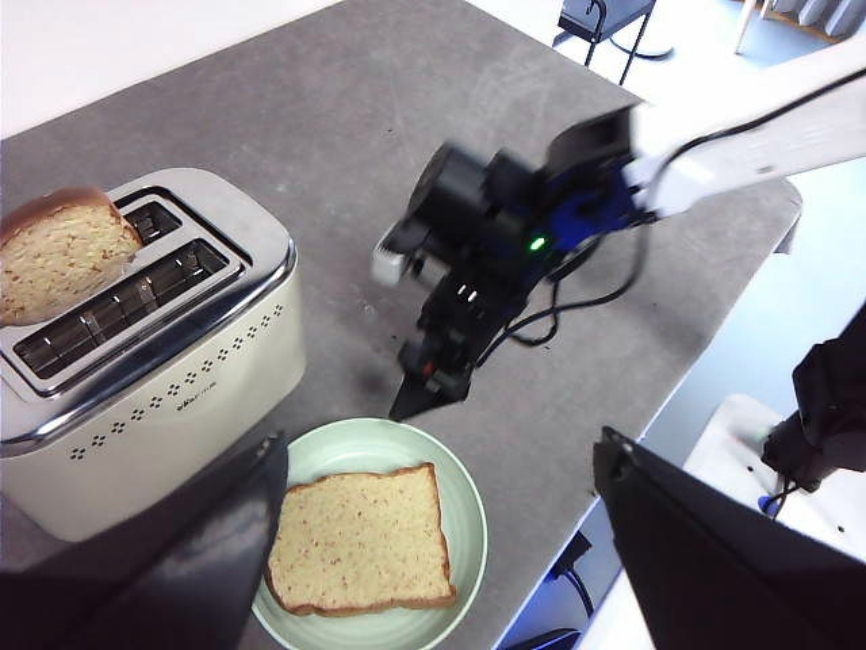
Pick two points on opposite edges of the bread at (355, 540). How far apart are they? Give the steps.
Real span ≈ 11.1 cm
Edges: (347, 474), (364, 613)
Span in pixels = √((364 − 347)² + (613 − 474)²) = 140 px
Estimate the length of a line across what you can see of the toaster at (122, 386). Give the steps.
Real span ≈ 26.3 cm
Edges: (22, 510), (265, 211)
Span in pixels = √((265 − 22)² + (510 − 211)²) = 385 px
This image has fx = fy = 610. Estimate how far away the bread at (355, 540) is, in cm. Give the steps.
Depth = focal length × real span ÷ span in pixels = 610 × 11.1 ÷ 140 = 48.4 cm
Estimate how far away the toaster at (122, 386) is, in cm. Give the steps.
Depth = focal length × real span ÷ span in pixels = 610 × 26.3 ÷ 385 = 41.7 cm
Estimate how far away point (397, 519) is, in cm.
51.2
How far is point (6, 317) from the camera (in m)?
0.392
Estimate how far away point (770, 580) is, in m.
0.075
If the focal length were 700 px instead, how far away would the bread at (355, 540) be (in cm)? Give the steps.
Depth = focal length × real span ÷ span in pixels = 700 × 11.1 ÷ 140 = 55.5 cm
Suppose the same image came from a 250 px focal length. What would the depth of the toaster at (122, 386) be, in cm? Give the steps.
Depth = focal length × real span ÷ span in pixels = 250 × 26.3 ÷ 385 = 17.1 cm
